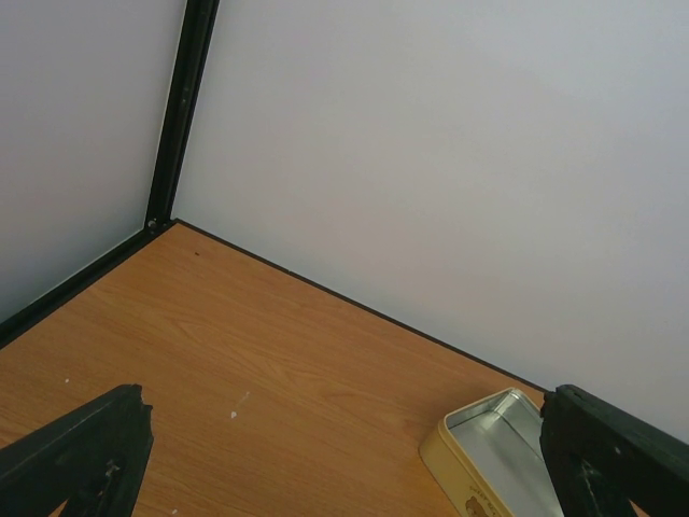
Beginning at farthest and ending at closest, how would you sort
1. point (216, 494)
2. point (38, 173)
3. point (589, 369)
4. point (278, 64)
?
point (589, 369) → point (278, 64) → point (38, 173) → point (216, 494)

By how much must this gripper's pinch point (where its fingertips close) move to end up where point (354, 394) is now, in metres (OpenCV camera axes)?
(0.016, 0.135, 0.434)

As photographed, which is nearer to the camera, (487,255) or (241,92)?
(241,92)

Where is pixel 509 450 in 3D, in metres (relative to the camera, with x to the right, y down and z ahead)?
(0.224, 0.254, 0.555)

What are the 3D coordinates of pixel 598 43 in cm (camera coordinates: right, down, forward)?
(31.1, -26.2, 50.4)

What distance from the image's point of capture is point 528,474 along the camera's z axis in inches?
21.01

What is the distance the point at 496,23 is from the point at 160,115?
0.47 m

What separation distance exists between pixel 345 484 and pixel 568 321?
18.19 inches

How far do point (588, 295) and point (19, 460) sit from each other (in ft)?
2.40

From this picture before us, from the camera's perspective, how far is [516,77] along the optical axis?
53.6cm

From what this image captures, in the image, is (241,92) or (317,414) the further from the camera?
(241,92)

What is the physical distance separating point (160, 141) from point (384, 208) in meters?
0.36

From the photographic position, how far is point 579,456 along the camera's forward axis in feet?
0.26

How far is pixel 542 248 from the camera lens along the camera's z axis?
630mm

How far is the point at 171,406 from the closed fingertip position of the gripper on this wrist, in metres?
0.38

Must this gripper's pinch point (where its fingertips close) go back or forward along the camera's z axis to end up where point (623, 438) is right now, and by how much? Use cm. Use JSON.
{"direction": "back", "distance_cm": 2.8}

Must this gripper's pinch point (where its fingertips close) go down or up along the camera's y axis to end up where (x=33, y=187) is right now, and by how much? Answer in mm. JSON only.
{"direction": "up", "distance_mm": 109}

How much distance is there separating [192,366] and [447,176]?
16.64 inches

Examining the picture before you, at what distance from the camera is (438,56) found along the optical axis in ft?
1.78

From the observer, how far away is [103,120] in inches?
19.37

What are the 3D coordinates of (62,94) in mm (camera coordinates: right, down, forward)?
(-277, -164, 414)

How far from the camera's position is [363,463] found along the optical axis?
1.482ft

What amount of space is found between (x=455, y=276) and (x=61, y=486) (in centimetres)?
65.1

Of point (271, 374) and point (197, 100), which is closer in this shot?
point (271, 374)

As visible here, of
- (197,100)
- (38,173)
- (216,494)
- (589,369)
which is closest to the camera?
(216,494)

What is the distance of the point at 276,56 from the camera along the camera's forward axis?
1.895 ft

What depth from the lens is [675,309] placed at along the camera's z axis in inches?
25.10
